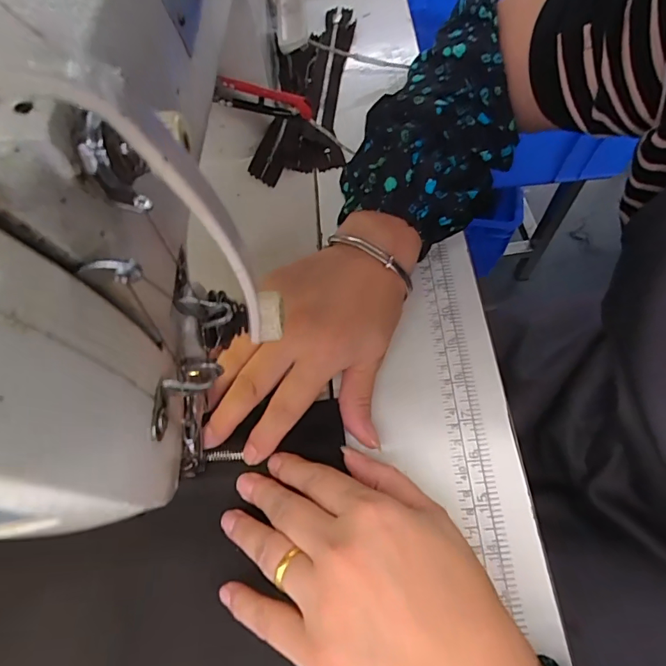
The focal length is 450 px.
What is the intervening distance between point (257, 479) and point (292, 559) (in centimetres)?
6.3

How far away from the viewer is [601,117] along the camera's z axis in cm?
29.7

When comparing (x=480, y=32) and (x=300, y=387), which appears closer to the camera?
(x=300, y=387)

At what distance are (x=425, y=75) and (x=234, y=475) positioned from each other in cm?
31.2

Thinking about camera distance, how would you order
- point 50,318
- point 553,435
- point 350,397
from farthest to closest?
point 553,435 → point 350,397 → point 50,318

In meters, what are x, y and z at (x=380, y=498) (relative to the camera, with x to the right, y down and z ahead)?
(0.023, 0.079, 0.216)

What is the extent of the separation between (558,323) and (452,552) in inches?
14.12

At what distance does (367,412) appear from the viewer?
270 mm

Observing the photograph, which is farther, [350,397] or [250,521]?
[350,397]

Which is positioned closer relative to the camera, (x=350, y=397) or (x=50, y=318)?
(x=50, y=318)

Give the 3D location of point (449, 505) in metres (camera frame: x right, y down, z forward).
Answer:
(0.069, 0.102, 0.268)

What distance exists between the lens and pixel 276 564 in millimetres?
217

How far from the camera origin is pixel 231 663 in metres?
0.241

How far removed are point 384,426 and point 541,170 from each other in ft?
1.862

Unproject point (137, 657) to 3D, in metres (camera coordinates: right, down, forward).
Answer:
(-0.103, 0.171, 0.240)

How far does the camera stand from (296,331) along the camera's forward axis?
0.253 meters

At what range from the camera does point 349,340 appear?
256 millimetres

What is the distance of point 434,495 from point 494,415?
64 millimetres

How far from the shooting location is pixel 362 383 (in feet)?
0.896

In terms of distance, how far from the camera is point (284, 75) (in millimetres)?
450

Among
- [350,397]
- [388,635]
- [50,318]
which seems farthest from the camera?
[350,397]

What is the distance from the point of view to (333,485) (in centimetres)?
23.0

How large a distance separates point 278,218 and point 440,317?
157 mm
